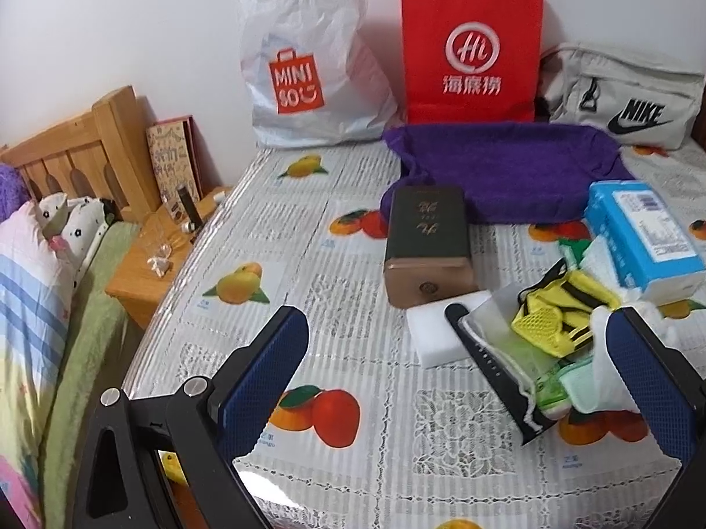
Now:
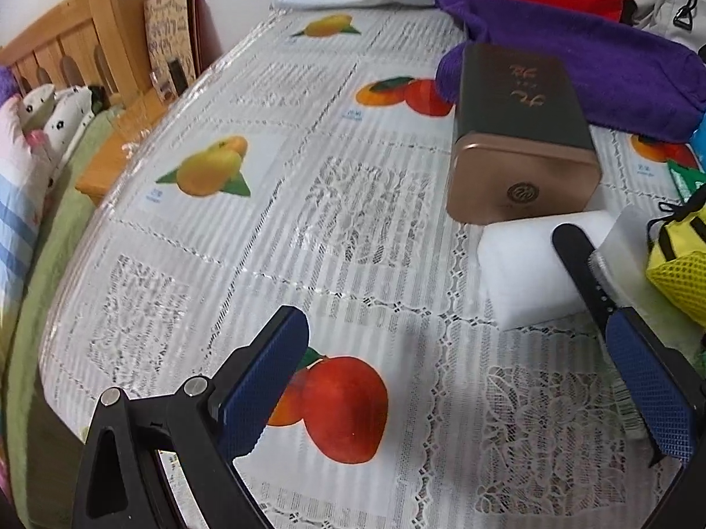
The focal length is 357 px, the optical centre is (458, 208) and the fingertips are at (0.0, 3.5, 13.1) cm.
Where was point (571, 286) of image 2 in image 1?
[459, 340]
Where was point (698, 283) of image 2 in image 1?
[543, 328]
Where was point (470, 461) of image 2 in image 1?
[408, 443]
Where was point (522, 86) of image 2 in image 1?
[425, 219]
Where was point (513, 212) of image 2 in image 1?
[426, 298]
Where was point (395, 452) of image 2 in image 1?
[365, 439]
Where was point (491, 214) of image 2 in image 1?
[414, 301]
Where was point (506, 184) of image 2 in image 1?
[417, 284]
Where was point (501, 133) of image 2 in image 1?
[409, 256]
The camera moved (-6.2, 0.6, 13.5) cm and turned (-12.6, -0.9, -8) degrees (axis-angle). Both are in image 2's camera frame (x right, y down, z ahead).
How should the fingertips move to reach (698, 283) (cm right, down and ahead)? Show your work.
In image 1: (543, 328)
Lens distortion: too large to triangulate
Depth: about 15.3 cm
Right of the camera: about 12.6 cm
Down from the camera: about 3.9 cm
Offset = (right, down, depth) - fingertips = (12.6, 3.9, 15.3) - (0.0, 3.5, 13.1) = (12.6, 0.4, 2.2) cm
Would the fingertips close on that exact spot? no
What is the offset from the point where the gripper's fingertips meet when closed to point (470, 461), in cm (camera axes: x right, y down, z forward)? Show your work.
In image 1: (408, 443)
Lens distortion: too large to triangulate
Depth: about 13.4 cm
Right of the camera: about 0.5 cm
Down from the camera: about 11.7 cm
Offset = (right, down, depth) - fingertips = (0.5, 11.7, 13.4) - (0.0, 3.5, 13.1) = (0.5, 8.2, 0.3) cm
Would the fingertips close on that exact spot? no
